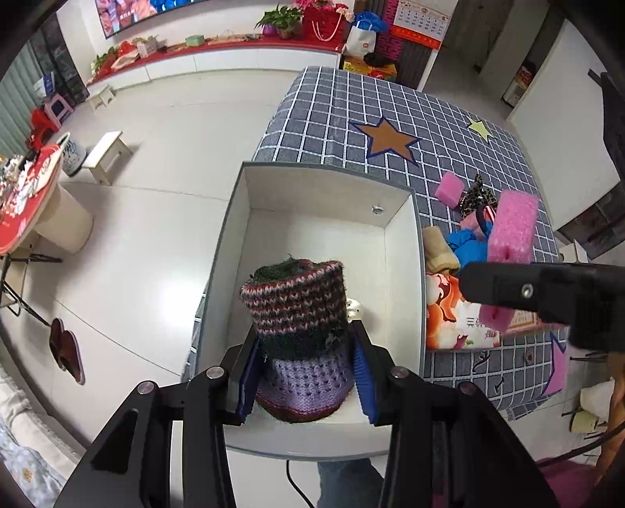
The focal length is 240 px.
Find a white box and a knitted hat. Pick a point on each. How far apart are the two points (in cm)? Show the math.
White box: pixel (298, 210), depth: about 32.7 cm
Knitted hat: pixel (293, 300), depth: about 8.7 cm
Difference in the image plane: about 9.0 cm
Depth difference = 32.7 - 8.7 = 24.0 cm
Straight-line distance = sqrt(difference in the image plane^2 + depth difference^2) = sqrt(9.0^2 + 24.0^2) = 25.6 cm
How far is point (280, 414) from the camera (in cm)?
9.1
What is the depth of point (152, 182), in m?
1.001
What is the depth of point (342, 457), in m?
0.159
